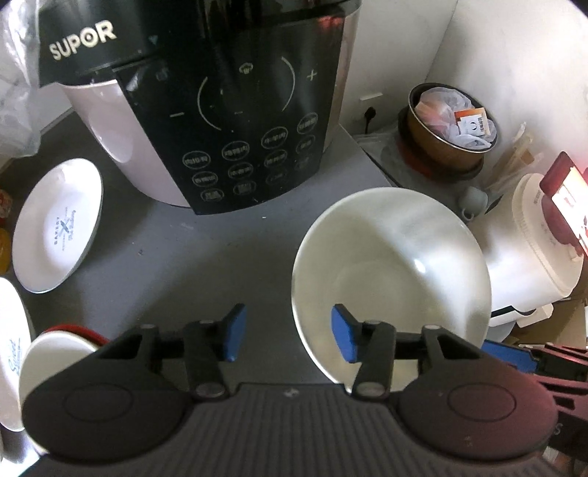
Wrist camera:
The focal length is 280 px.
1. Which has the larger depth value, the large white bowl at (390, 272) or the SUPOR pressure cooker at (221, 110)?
The large white bowl
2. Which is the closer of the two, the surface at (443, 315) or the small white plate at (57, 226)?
The surface at (443, 315)
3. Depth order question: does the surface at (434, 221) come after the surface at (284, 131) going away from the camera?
Yes
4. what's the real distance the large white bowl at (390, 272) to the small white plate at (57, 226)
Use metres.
Approximately 0.404 m
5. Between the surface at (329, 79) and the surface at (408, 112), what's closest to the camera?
The surface at (329, 79)
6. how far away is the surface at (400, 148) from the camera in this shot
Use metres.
Approximately 0.611 m
